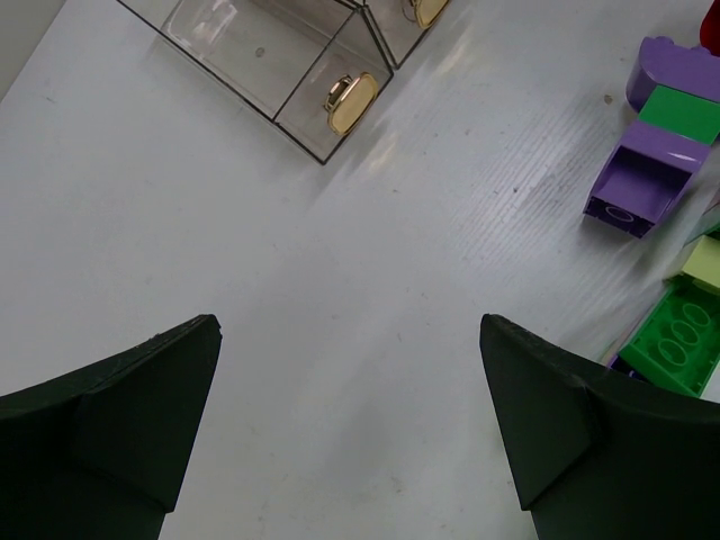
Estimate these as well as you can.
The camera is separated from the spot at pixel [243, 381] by 30 cm.
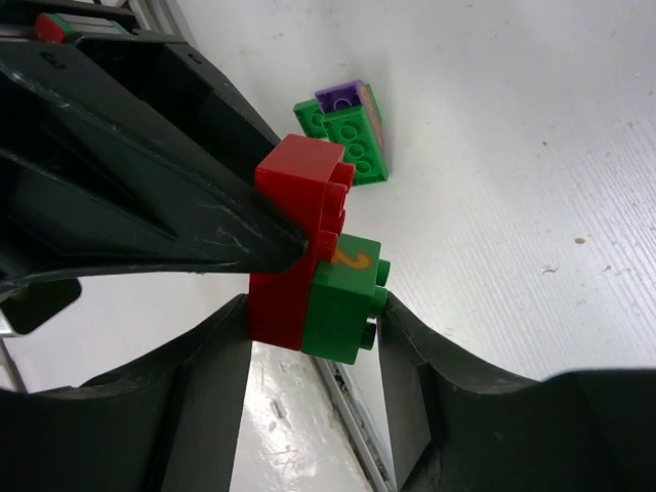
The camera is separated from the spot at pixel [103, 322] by 49 cm.
